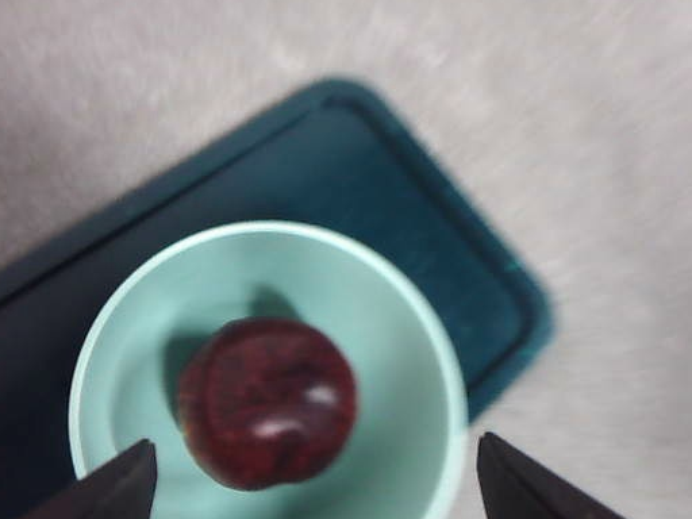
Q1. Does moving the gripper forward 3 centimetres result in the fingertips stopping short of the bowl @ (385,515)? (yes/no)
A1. Yes

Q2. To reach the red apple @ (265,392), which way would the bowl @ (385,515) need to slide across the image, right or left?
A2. left

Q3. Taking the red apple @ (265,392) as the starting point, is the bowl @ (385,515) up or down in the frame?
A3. down

